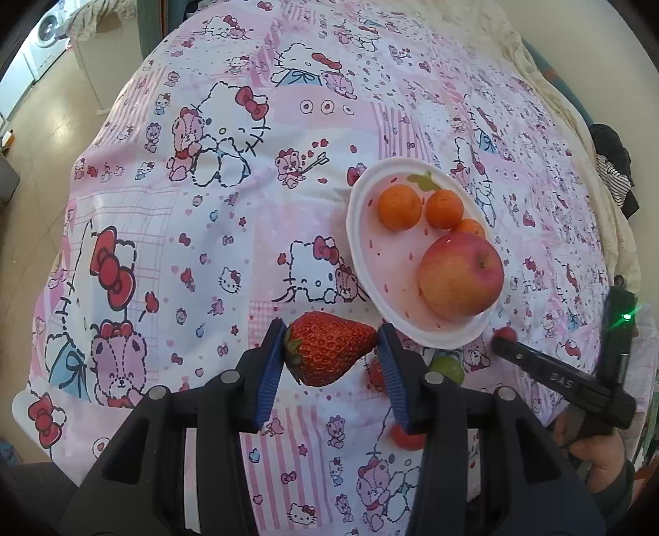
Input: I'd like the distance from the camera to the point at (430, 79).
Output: 13.9 inches
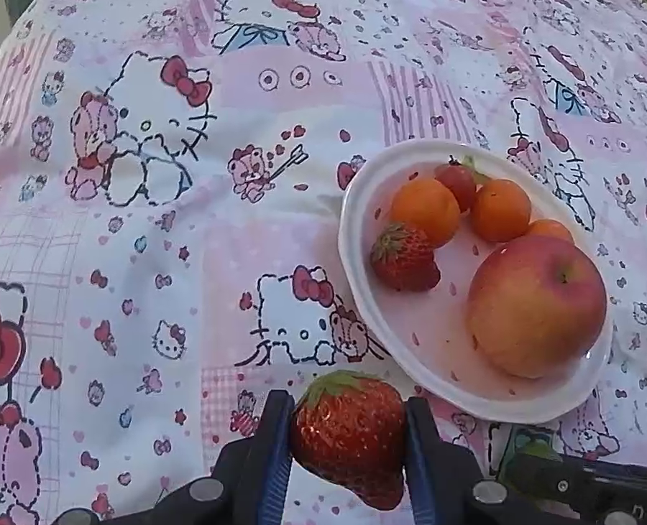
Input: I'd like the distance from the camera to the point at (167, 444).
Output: 7.3 inches
